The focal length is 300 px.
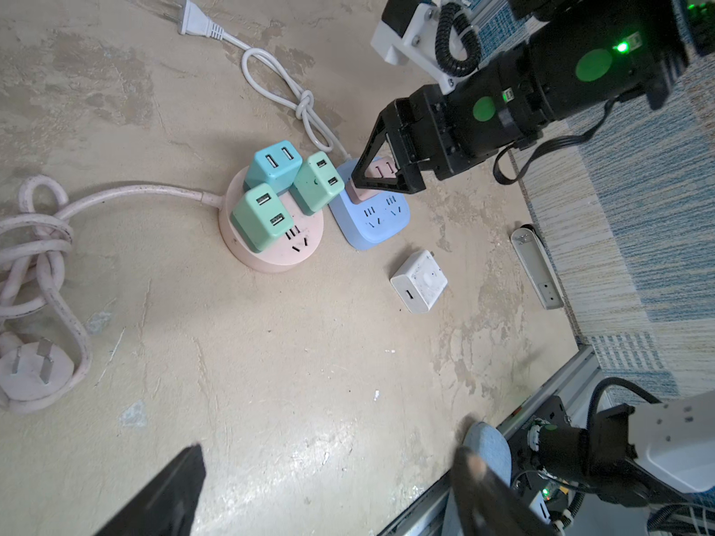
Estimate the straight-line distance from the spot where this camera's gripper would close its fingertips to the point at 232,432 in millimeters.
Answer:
193

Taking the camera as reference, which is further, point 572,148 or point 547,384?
point 572,148

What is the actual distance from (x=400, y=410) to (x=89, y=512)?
278 millimetres

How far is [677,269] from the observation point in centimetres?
57.1

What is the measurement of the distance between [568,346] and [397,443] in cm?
46.2

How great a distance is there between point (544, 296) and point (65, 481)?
689 millimetres

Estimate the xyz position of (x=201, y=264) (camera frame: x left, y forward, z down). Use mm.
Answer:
(142, 258, -3)

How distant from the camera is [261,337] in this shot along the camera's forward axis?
27.5 cm

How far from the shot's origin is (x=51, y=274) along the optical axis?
0.178 meters

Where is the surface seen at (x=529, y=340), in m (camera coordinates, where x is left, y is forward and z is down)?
(-0.289, 0.549, 0.115)

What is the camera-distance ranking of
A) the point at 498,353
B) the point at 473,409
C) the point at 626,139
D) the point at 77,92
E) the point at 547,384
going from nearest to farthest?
the point at 77,92
the point at 473,409
the point at 498,353
the point at 547,384
the point at 626,139

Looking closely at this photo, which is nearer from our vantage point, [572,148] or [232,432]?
[232,432]

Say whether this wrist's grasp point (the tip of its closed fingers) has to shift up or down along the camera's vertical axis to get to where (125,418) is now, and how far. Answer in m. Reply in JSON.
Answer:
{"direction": "down", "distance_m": 0.054}

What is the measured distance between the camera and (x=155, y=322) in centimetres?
22.8

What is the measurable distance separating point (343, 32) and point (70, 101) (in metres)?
0.381

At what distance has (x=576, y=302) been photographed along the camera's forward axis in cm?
68.9

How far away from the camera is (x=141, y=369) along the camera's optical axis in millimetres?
215

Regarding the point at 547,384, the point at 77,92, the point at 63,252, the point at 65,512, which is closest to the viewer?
the point at 65,512

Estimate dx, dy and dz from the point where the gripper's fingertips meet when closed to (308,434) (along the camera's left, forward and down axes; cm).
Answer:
(3.8, 18.7, 9.7)

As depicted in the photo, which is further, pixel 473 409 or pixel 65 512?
pixel 473 409

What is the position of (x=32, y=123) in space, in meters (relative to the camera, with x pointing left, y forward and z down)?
(0.254, 0.206, -0.106)

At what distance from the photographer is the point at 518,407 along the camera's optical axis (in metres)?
0.484

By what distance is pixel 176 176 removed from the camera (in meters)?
0.261

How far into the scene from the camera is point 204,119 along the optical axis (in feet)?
0.950

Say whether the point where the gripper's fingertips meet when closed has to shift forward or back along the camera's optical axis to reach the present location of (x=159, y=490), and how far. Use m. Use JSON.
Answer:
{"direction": "back", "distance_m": 0.028}

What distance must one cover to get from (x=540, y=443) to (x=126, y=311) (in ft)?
1.676

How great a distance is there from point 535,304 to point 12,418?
68.8 centimetres
